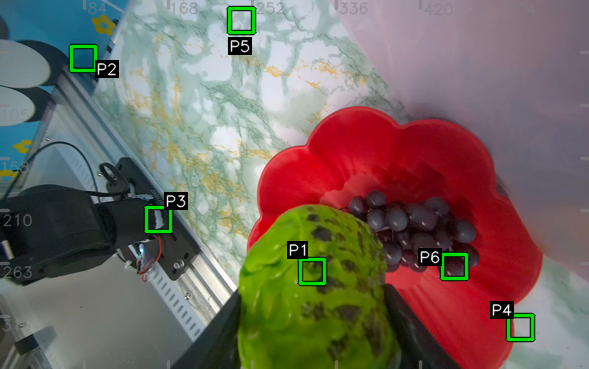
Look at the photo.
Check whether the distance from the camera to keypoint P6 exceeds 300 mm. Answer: no
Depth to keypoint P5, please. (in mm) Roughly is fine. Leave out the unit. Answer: 269
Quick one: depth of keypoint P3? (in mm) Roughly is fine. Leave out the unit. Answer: 306
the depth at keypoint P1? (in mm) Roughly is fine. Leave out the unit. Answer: 72
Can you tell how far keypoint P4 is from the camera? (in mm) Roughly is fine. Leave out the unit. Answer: 204
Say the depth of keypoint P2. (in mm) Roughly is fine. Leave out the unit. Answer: 361
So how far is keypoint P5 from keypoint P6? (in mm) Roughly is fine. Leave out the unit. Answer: 347
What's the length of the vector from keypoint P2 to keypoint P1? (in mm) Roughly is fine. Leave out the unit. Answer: 541
